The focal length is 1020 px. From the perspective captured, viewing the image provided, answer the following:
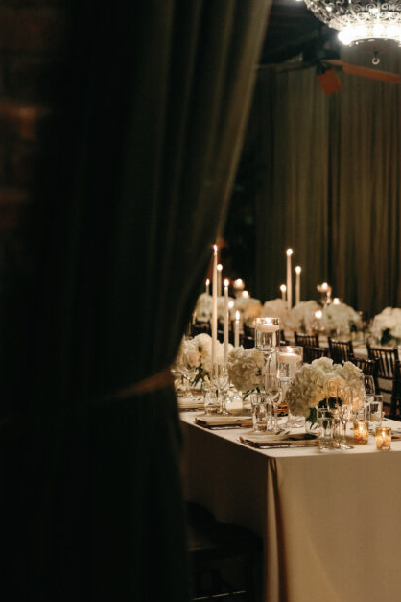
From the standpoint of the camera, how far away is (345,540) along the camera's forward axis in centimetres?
327

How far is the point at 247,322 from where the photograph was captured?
8.97 metres

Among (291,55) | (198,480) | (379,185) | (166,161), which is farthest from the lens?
(291,55)

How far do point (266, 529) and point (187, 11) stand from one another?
2.10 m

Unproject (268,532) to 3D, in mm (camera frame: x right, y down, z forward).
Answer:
(213, 723, 3247)

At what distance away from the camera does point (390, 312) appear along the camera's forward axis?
748 cm

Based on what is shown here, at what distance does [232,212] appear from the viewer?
49.0ft

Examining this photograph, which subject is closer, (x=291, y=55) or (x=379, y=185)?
(x=379, y=185)

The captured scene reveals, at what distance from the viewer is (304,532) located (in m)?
3.24

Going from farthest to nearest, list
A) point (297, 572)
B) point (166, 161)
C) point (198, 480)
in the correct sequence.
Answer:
point (198, 480) → point (297, 572) → point (166, 161)

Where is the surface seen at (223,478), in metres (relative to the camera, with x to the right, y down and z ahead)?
(0.08, 0.65, 3.79)

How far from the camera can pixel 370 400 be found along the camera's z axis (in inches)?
148

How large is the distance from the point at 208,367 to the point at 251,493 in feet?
5.11

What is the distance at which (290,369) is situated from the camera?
4401 mm

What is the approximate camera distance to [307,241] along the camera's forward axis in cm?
1291

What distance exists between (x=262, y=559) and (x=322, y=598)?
9.1 inches

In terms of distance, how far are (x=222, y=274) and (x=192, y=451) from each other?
10557 mm

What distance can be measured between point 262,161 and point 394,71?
13.9 feet

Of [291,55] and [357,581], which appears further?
[291,55]

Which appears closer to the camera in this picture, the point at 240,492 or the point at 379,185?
the point at 240,492

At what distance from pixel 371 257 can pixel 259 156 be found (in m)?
3.95

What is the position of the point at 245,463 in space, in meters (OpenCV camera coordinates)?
(0.15, 0.55, 3.53)

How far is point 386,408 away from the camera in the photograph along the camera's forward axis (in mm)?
6889
